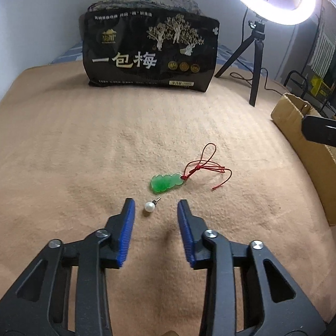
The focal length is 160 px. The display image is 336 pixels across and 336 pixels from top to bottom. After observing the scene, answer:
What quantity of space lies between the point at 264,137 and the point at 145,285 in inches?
10.29

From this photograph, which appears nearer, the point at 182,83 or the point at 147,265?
the point at 147,265

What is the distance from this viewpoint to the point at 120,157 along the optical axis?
0.528ft

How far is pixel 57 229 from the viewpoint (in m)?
0.106

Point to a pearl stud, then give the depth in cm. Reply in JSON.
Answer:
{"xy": [149, 207], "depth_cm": 13.1}

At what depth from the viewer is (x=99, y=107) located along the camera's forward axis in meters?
0.205

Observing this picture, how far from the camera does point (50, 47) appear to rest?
1.158ft

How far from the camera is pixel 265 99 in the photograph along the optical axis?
33.6 cm

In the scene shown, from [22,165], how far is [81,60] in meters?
0.358

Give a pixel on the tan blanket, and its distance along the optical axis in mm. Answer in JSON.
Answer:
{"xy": [50, 155], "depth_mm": 145}

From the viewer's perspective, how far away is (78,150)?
0.156m

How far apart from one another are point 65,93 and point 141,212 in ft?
0.820

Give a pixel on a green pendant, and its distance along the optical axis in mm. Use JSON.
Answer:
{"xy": [166, 182], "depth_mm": 150}

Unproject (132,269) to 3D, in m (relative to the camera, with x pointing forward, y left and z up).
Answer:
(0.103, 0.026, -0.079)

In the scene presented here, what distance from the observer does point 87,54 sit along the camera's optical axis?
0.192 metres

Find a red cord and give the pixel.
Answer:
[206, 166]

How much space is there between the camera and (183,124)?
8.15 inches

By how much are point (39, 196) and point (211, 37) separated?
0.338m

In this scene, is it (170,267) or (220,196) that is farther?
(220,196)

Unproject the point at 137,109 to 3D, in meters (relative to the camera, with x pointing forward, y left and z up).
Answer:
(0.212, 0.042, 0.082)

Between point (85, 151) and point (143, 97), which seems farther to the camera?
point (143, 97)
